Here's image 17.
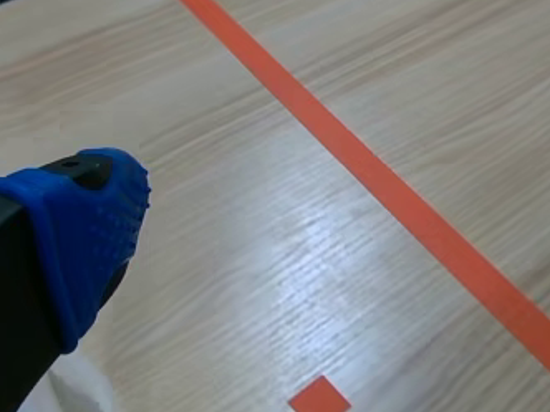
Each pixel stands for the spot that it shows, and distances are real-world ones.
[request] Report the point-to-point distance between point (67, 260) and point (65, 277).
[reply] Around 0.003 meters
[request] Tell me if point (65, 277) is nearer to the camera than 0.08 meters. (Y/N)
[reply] N
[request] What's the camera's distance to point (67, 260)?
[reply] Around 0.099 meters
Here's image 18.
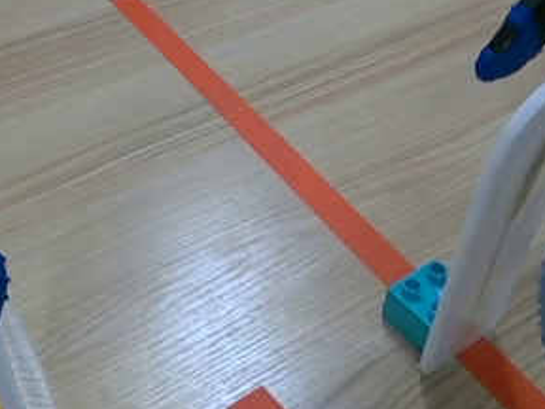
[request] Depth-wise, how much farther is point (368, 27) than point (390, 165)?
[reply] Around 0.095 meters
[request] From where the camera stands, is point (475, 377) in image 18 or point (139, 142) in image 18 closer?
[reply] Point (475, 377) in image 18
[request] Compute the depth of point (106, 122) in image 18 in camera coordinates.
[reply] Around 0.440 meters
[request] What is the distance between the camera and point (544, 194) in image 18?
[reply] Around 0.287 meters
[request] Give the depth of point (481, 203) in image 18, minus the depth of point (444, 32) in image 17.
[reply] -0.175 meters
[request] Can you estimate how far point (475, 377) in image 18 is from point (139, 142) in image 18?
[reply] Around 0.222 meters
